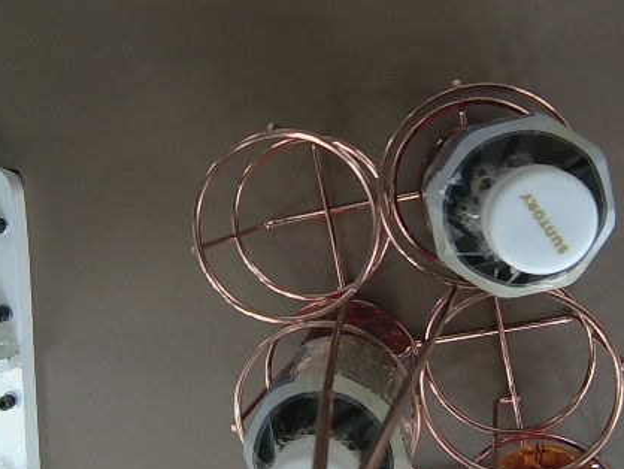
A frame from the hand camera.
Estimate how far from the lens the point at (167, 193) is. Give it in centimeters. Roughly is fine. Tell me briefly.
Close to 45 cm.
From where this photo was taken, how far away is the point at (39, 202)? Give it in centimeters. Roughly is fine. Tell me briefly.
Looks like 47 cm.
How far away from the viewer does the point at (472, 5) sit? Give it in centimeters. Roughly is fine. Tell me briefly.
Maybe 40 cm.
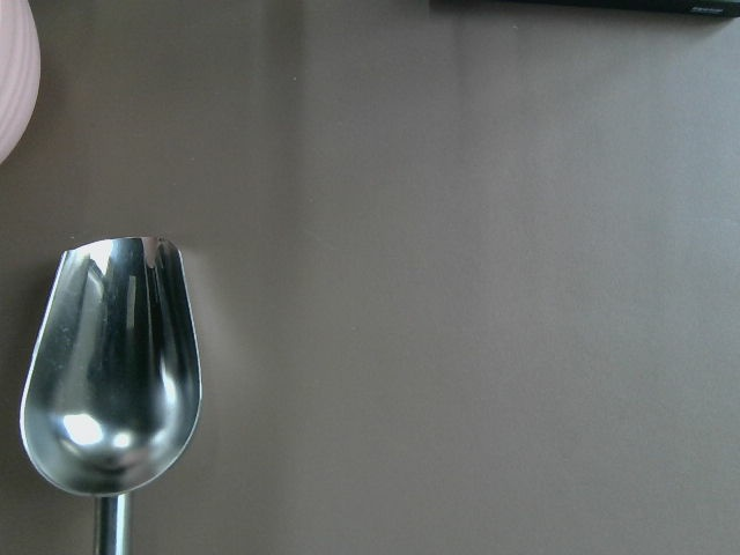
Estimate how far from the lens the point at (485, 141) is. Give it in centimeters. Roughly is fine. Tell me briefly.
Close to 34 cm.
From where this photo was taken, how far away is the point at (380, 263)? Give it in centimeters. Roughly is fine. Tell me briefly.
Looks like 33 cm.
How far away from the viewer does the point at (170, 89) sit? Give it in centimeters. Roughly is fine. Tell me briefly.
Maybe 34 cm.
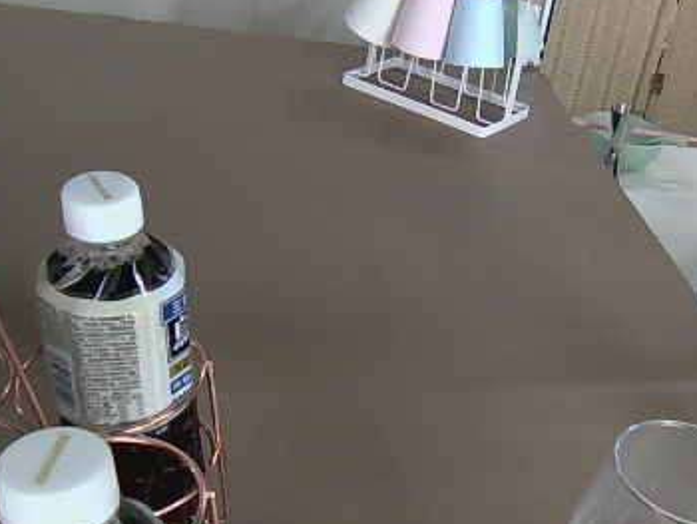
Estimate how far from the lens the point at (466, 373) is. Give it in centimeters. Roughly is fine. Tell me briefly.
Close to 73 cm.
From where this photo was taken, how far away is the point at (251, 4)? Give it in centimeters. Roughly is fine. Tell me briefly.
Looks like 200 cm.
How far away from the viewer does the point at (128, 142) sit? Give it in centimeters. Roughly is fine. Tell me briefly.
Maybe 104 cm.
